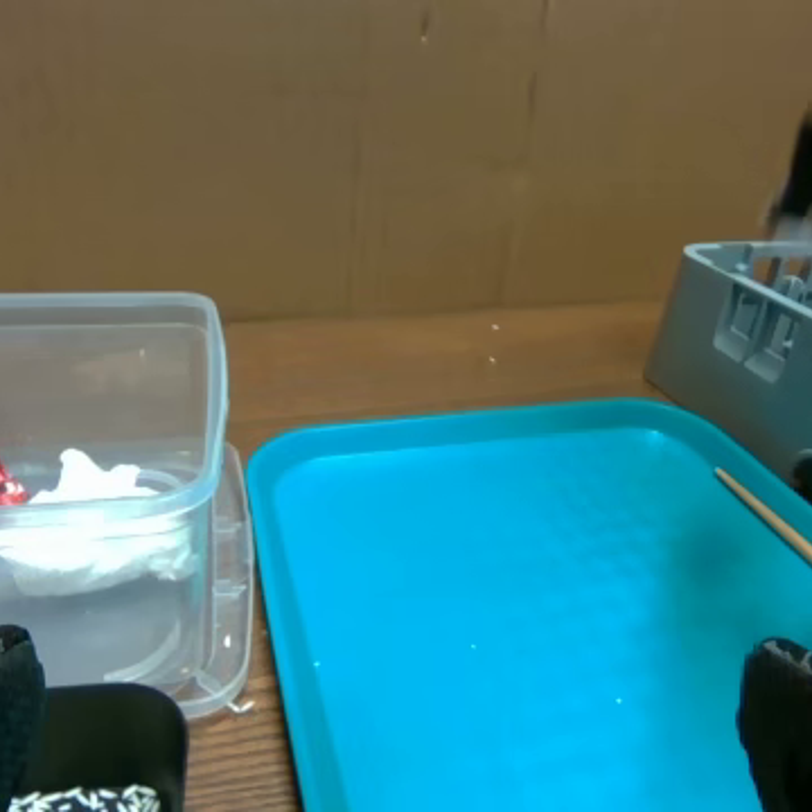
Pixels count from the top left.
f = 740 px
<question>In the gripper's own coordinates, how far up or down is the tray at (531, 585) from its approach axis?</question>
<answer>Down: 164mm.</answer>
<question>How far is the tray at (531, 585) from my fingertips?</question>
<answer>Approximately 278mm.</answer>
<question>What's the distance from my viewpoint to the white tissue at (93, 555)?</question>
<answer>Approximately 246mm.</answer>
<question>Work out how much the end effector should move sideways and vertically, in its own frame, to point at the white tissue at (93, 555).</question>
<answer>Left: 101mm, down: 81mm.</answer>
